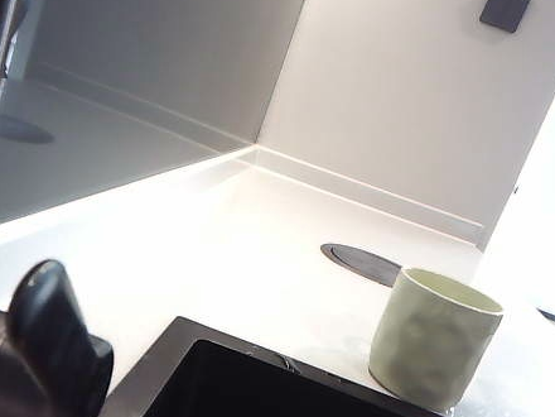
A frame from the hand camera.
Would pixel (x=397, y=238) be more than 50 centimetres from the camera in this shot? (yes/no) yes
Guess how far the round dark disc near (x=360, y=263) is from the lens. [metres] about 0.834 metres
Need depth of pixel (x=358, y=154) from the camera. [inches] about 52.2 inches
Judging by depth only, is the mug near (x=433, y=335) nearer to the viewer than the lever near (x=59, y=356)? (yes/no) no
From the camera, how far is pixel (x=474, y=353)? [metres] about 0.466 metres
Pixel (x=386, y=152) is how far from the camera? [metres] about 1.320 metres
